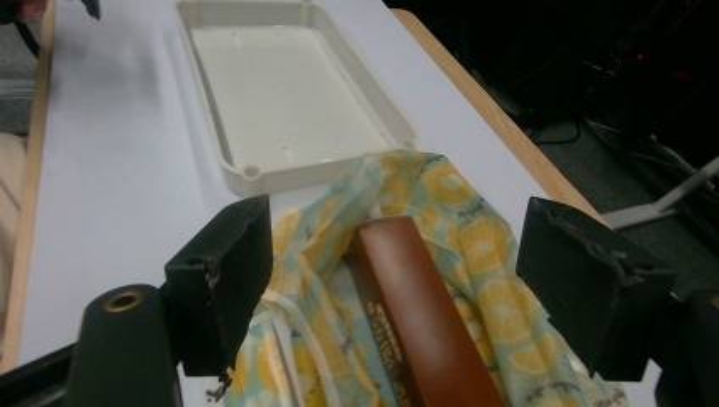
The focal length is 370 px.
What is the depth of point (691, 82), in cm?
154.6
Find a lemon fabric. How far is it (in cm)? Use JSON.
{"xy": [307, 356], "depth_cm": 24.6}
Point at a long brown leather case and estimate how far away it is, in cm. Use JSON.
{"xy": [438, 373], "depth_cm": 22.5}
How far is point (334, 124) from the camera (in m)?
0.433
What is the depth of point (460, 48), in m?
1.597
